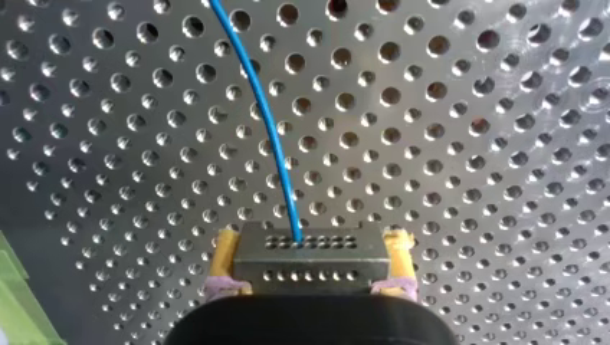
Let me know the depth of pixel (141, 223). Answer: 24.8 cm
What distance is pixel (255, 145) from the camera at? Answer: 21.3 cm
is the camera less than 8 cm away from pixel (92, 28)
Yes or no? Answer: No
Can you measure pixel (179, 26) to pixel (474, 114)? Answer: 13.5 cm
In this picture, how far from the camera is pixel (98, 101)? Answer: 20.3 cm
